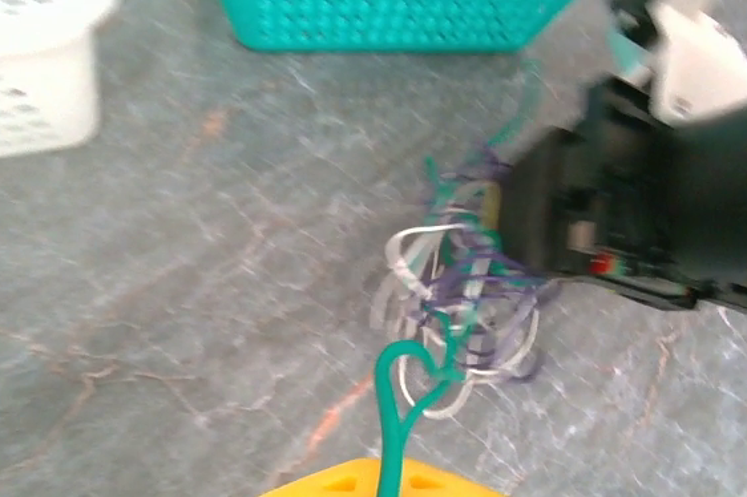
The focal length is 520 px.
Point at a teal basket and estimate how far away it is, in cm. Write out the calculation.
Pixel: (376, 11)
Edges: (226, 11), (560, 11)
Apparent size = 560 − 226 = 334 px
Actual size ≈ 19.3 cm
Depth = focal length × actual size ÷ apparent size = 520 × 19.3 ÷ 334 = 30.0 cm
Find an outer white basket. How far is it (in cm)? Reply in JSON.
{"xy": [25, 23], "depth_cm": 17.3}
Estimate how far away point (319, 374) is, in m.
0.25
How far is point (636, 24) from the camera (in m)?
0.20
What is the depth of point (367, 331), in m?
0.26
